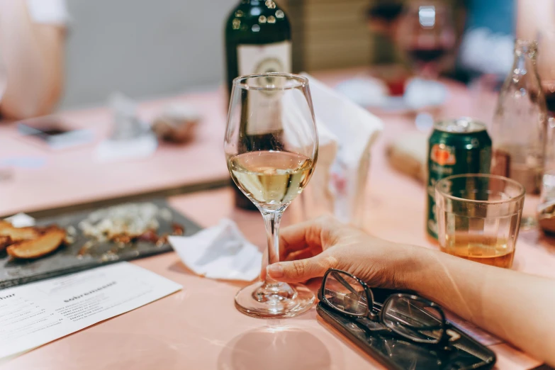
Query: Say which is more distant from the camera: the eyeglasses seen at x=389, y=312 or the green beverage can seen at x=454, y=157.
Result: It's the green beverage can.
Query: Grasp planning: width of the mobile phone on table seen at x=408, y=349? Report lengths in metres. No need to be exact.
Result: The mobile phone on table seen at x=408, y=349: about 0.06 m.
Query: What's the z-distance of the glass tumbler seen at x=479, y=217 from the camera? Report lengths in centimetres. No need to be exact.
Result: It's 74 cm away.
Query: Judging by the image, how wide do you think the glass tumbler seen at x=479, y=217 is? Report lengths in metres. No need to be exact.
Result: Approximately 0.09 m.
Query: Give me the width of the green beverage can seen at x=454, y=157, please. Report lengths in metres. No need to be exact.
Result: 0.06 m or so.
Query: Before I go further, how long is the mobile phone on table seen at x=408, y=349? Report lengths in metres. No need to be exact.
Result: Looks like 0.14 m.
